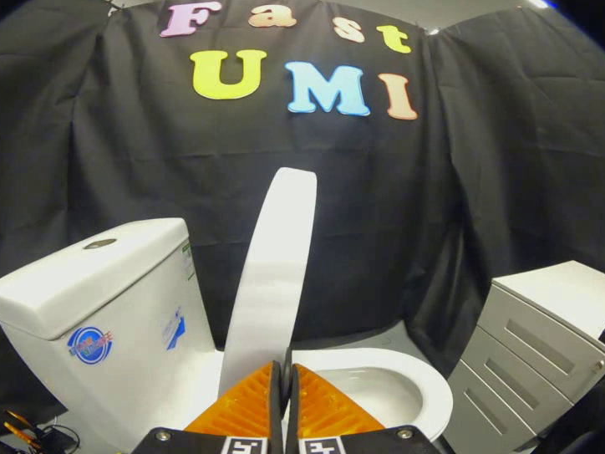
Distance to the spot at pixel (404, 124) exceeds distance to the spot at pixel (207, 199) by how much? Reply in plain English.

The depth of the spot at pixel (404, 124) minus the depth of the spot at pixel (207, 199) comes out to 17 centimetres.

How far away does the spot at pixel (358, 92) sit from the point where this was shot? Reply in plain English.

The distance between the camera and the spot at pixel (358, 92) comes out to 107 centimetres.

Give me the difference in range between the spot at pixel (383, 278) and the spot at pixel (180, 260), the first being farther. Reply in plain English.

The spot at pixel (383, 278) is more remote from the camera than the spot at pixel (180, 260) by 83 centimetres.

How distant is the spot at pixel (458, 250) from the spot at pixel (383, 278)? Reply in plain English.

The segment joining the spot at pixel (383, 278) and the spot at pixel (458, 250) has a length of 42 centimetres.

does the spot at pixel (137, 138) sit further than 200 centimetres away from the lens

No.

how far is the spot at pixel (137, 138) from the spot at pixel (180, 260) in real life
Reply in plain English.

From the spot at pixel (180, 260) to the spot at pixel (137, 138) it is 77 centimetres.

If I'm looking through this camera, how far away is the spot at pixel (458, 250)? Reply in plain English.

Along the camera's viewing axis, the spot at pixel (458, 250) is 117 centimetres out.

